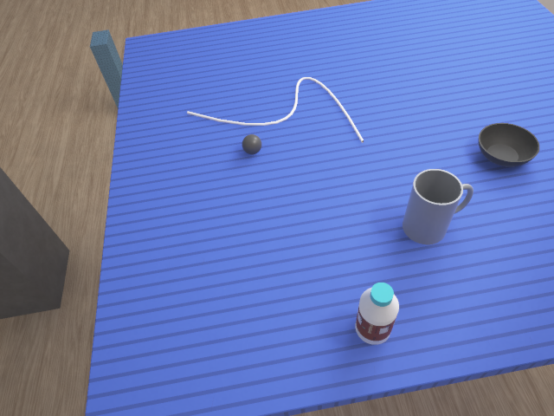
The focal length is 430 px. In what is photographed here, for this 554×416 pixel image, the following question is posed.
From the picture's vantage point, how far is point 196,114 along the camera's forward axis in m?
1.017

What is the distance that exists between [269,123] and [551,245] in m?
0.605

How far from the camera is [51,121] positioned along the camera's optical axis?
2.426 meters

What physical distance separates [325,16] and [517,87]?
571 millimetres

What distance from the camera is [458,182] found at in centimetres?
69.7

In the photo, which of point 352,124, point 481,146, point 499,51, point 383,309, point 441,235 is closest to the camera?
point 383,309

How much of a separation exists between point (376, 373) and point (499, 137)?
1.858 feet

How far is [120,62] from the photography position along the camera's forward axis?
2271mm

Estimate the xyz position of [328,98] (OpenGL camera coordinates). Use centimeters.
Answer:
(12.4, 26.3, -102.9)

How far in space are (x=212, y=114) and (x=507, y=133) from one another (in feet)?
2.129

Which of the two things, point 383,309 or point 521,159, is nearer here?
point 383,309

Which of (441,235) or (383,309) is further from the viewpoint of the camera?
(441,235)

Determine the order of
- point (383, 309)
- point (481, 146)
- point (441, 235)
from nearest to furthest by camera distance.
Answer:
point (383, 309) < point (441, 235) < point (481, 146)

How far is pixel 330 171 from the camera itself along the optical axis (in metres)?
0.883

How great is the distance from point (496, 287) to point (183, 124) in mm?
731

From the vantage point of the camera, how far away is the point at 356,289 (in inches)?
28.09

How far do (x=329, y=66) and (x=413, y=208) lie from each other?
1.795 feet

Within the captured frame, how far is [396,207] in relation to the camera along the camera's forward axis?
81.3 centimetres

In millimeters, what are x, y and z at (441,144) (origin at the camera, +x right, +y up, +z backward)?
(350, 135, -908)

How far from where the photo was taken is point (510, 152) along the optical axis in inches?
34.38

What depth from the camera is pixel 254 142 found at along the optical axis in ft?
2.943

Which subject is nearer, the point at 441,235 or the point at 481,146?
the point at 441,235

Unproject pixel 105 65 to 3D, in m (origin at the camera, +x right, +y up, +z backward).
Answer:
(-0.864, 0.716, -2.152)
